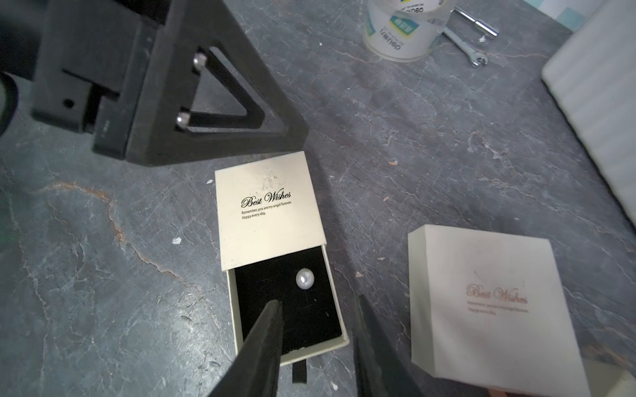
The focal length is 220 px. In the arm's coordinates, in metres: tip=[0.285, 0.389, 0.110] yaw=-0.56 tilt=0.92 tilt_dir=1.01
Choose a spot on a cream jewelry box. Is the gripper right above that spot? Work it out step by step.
Cream jewelry box: pixel (270, 225)
Going straight down, the gripper lands at: (314, 315)
Gap right in the image ≈ -0.034 m
Gap up in the image ≈ 0.059 m
Image right, in the arm's axes = (cos(yaw), sin(yaw)) = (cos(-0.56), sin(-0.56)) = (0.847, -0.531)
Image up, in the arm's axes = (-sin(yaw), cos(yaw)) = (0.531, 0.847)
Move = gap right * image right + gap up * image up = -0.034 * (0.847, -0.531) + 0.059 * (0.531, 0.847) = (0.003, 0.068) m
New position = tip + move = (0.285, 0.389) + (0.003, 0.068) = (0.288, 0.457) m
Length of the move = sqrt(0.003^2 + 0.068^2) = 0.068 m
Lined up (within 0.02 m)? 0.068 >= 0.02, so no
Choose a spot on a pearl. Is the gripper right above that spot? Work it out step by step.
Pearl: pixel (303, 276)
Going straight down, the gripper lands at: (314, 315)
Gap right in the image ≈ -0.009 m
Gap up in the image ≈ 0.025 m
Image right, in the arm's axes = (cos(yaw), sin(yaw)) = (cos(-0.56), sin(-0.56)) = (0.847, -0.531)
Image up, in the arm's axes = (-sin(yaw), cos(yaw)) = (0.531, 0.847)
Move = gap right * image right + gap up * image up = -0.009 * (0.847, -0.531) + 0.025 * (0.531, 0.847) = (0.006, 0.026) m
New position = tip + move = (0.285, 0.389) + (0.006, 0.026) = (0.291, 0.415) m
Length of the move = sqrt(0.006^2 + 0.026^2) = 0.027 m
Lined up (within 0.02 m)? 0.027 >= 0.02, so no
